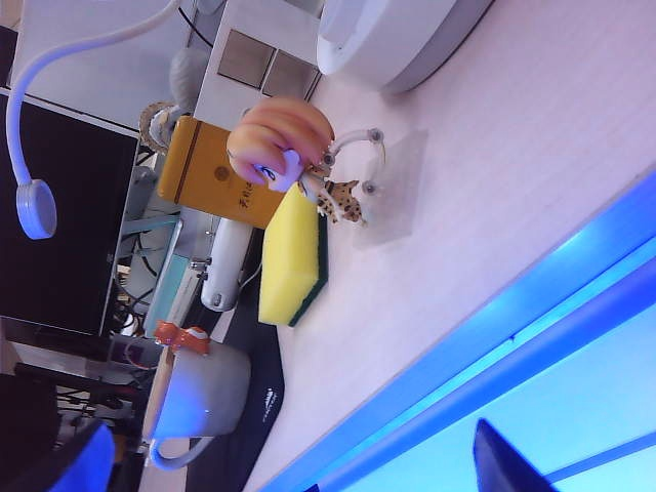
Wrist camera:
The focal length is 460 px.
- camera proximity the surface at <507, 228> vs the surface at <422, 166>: the surface at <507, 228>
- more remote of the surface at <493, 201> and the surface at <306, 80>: the surface at <306, 80>
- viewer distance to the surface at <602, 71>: 15.6 cm
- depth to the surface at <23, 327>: 145.6 cm
